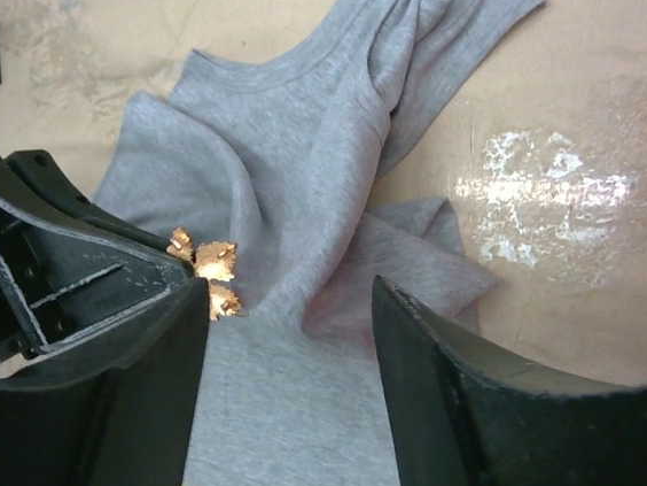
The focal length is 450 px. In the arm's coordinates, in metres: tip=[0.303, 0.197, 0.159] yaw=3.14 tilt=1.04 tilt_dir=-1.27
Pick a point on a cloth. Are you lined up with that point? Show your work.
Cloth: at (263, 156)
Spot straight below the gripper: (400, 281)
Gap right in the picture ≈ -0.092 m
Gap up in the picture ≈ 0.086 m
Picture right, in the arm's axes = (cos(yaw), sin(yaw)) = (cos(3.14), sin(3.14)) = (-1.000, 0.002)
Picture up, in the arm's axes = (-sin(yaw), cos(yaw)) = (-0.002, -1.000)
Move = gap right * picture right + gap up * picture up = -0.092 * (-1.000, 0.002) + 0.086 * (-0.002, -1.000) = (0.092, -0.086) m
Goal = tip + move = (0.303, 0.197) + (0.092, -0.086) = (0.395, 0.111) m
Length of the move = sqrt(0.092^2 + (-0.086)^2) = 0.126 m
Lined up (within 0.02 m)? 0.126 >= 0.02, so no
